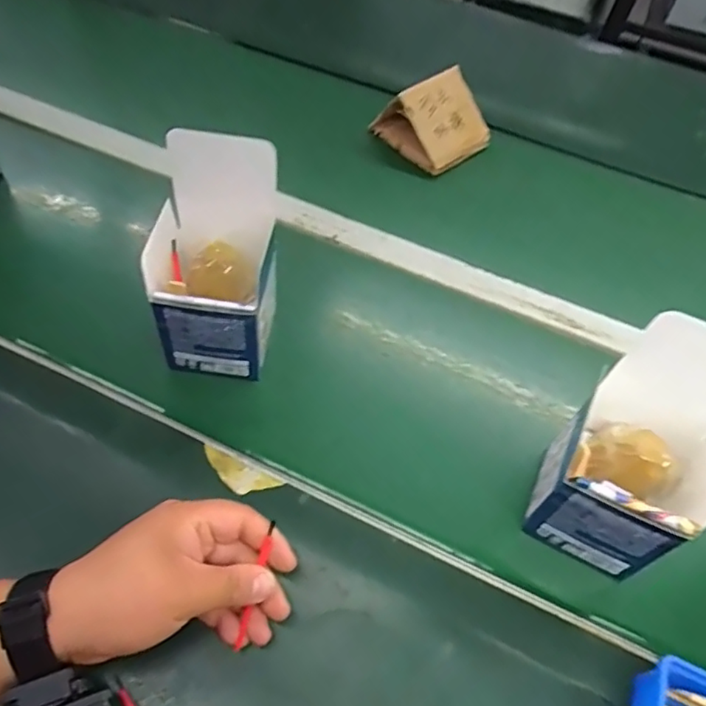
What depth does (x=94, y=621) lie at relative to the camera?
0.32 metres

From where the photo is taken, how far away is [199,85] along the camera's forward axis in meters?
1.15

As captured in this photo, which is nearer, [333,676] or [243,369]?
[333,676]

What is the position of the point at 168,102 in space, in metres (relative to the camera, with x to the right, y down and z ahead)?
(-0.366, -0.499, 1.130)

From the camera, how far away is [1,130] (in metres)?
0.59

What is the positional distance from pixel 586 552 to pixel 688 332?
0.582 feet

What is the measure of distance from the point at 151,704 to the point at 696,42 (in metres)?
2.43

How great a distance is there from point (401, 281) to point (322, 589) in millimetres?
324

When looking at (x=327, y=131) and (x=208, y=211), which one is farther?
(x=327, y=131)

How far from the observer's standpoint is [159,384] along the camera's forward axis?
0.88m

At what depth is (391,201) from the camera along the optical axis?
1.04m

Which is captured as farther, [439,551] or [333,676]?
[439,551]

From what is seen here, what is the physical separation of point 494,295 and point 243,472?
31.1 cm

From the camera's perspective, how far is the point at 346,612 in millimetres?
411

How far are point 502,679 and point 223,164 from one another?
1.323 ft

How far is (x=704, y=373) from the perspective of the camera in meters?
0.38

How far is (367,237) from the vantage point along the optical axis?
63.3cm

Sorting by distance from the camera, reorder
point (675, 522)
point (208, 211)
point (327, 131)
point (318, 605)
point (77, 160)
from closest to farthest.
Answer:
point (675, 522) < point (318, 605) < point (208, 211) < point (77, 160) < point (327, 131)

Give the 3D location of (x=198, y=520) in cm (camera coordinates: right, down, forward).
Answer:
(-9.6, 10.4, 36.5)

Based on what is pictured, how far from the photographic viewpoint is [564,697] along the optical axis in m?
0.39

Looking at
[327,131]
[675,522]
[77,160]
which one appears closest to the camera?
[675,522]

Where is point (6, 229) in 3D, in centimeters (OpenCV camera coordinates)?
(-35.6, -12.7, 58.7)

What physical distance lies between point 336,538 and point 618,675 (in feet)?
0.69
